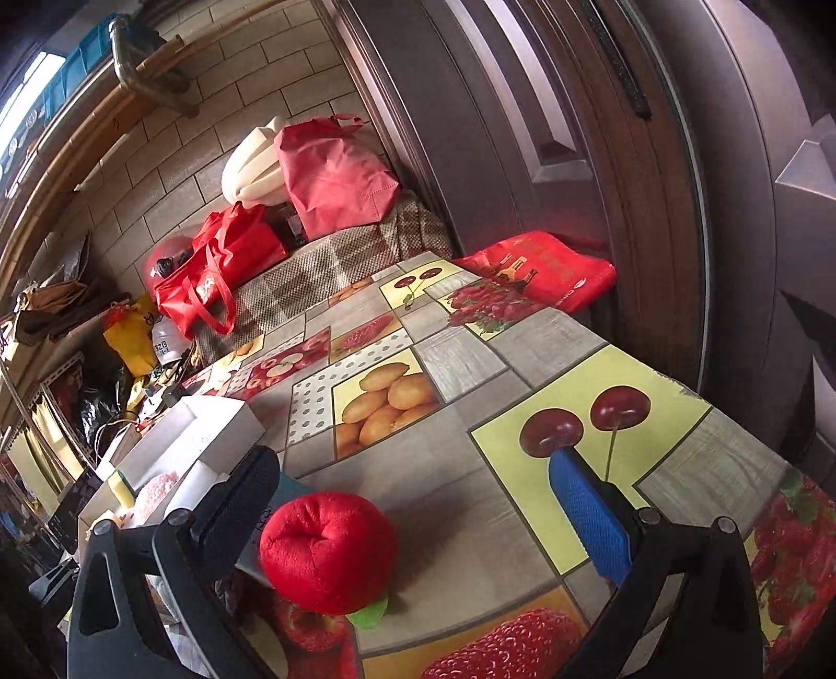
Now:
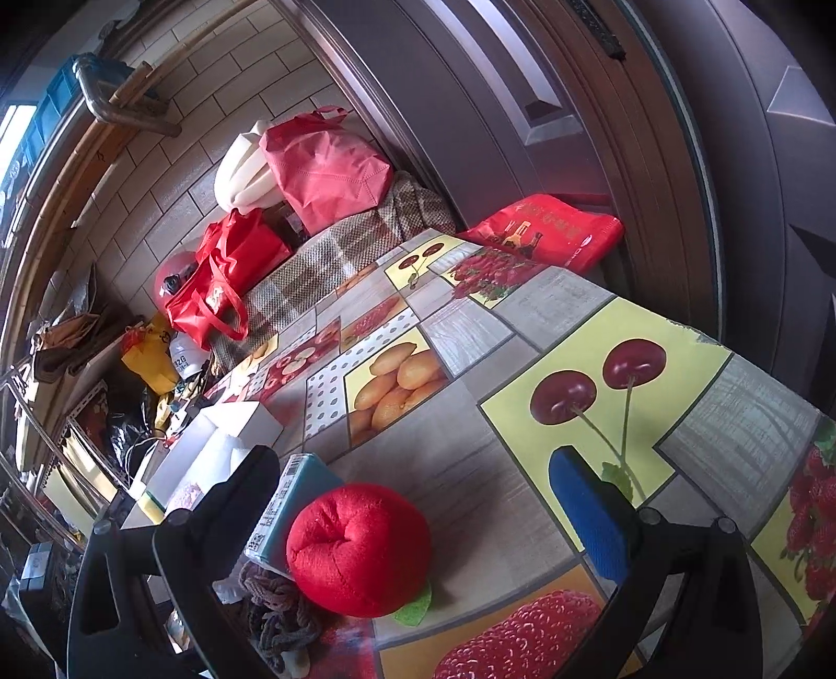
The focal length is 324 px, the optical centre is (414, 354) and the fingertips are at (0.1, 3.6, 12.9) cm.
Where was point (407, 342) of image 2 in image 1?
[399, 362]
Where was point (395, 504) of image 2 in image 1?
[377, 516]
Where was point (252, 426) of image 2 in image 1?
[236, 424]
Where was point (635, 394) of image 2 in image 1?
[619, 436]
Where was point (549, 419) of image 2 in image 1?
[537, 452]
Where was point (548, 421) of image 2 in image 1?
[536, 454]
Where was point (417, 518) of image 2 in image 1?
[400, 533]
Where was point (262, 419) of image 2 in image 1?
[245, 418]
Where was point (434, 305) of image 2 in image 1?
[429, 329]
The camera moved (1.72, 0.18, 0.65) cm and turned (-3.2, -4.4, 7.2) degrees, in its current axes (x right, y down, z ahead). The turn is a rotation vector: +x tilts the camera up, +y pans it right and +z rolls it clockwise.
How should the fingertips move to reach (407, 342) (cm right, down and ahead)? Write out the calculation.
Same point in image 1: (399, 362)
Lens distortion: small
Without the rotation = (399, 362) rotated by (3.2, 4.4, -7.2) degrees = (424, 344)
Shift in x = 424 - 407 = 17 px
Pixels from centre = 424 - 414 = 10 px
Depth = (focal length · move right - pixels from centre · move ahead) / shift = (324 · 1.72 - 10 · 0.65) / 17 = (557.28 - 6.5) / 17 = 550.78 / 17 = 32.4 cm
Right of the camera = (x - centre x) · depth / focal length = (407 - 414) · 32.4 / 324 = -0.7 cm
Down from the camera = (y - centre y) · depth / focal length = (342 - 354) · 32.4 / 324 = -1.2 cm
Offset = (right, down, depth) - fingertips = (-0.7, -1.2, 32.4) - (0.1, 3.6, 12.9) = (-0.8, -4.8, 19.5) cm
Between the fingers? no
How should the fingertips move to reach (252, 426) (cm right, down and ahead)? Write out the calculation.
Same point in image 1: (236, 424)
Lens distortion: too large to triangulate
Estimated depth ≈ 30.7 cm
Right of the camera ≈ -17.2 cm
Down from the camera ≈ 7.6 cm
Offset = (right, down, depth) - fingertips = (-17.2, 7.6, 30.7) - (0.1, 3.6, 12.9) = (-17.3, 4.0, 17.8) cm
Between the fingers? no
